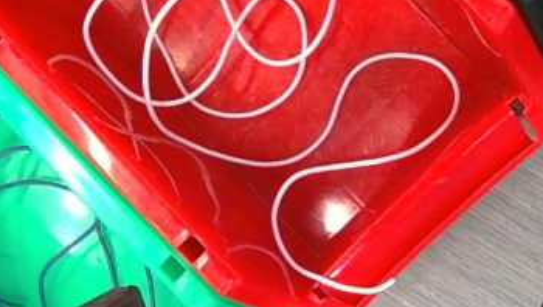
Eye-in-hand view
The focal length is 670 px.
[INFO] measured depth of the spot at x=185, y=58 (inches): 11.1
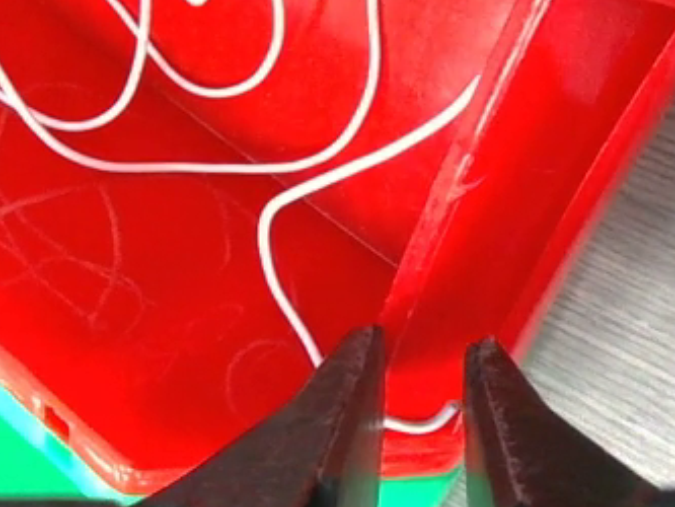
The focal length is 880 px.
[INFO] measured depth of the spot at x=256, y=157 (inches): 8.2
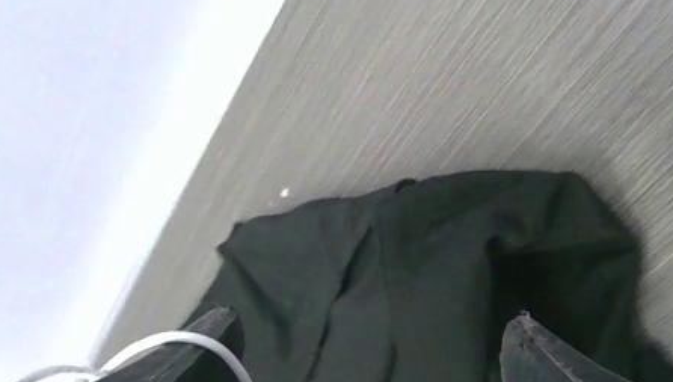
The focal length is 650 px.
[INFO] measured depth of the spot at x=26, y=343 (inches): 30.0
